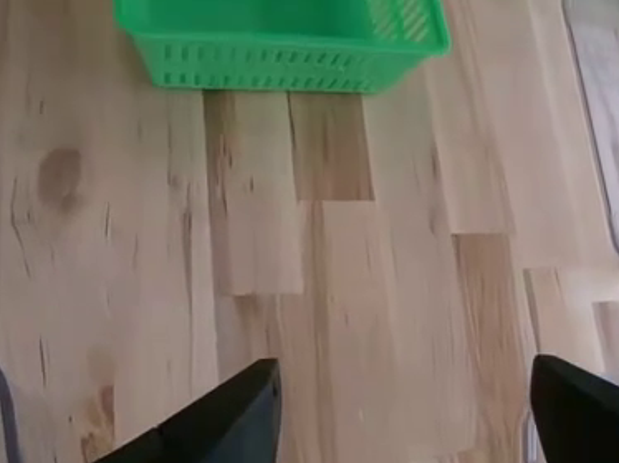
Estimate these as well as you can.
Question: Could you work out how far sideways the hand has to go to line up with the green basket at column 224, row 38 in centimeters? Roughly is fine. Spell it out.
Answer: left: seven centimetres

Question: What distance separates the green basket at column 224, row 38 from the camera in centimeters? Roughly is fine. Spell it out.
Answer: twenty-three centimetres

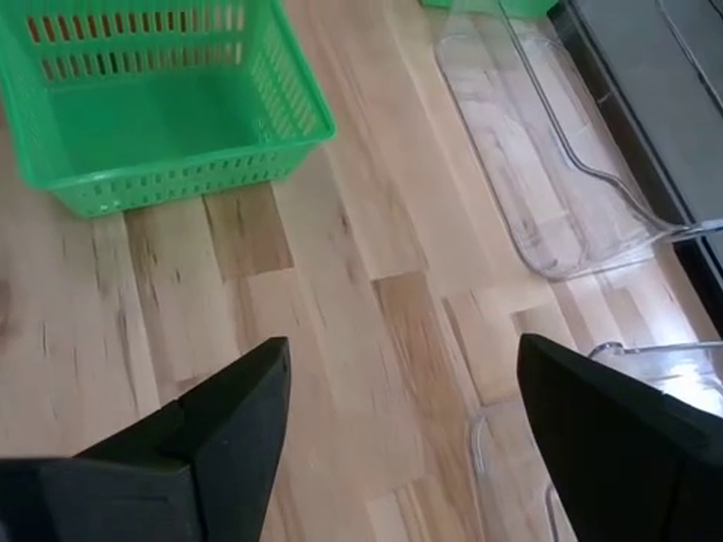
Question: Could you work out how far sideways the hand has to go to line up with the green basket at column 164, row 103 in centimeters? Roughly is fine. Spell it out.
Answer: left: fourteen centimetres

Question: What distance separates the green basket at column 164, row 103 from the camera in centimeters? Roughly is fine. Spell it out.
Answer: thirty-one centimetres

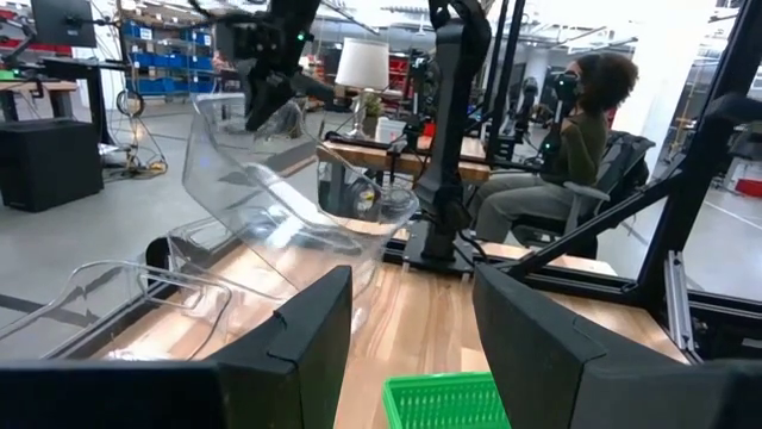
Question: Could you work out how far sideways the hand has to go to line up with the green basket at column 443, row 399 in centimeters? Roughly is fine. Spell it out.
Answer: right: four centimetres

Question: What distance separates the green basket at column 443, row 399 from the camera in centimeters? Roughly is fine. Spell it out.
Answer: thirty-five centimetres

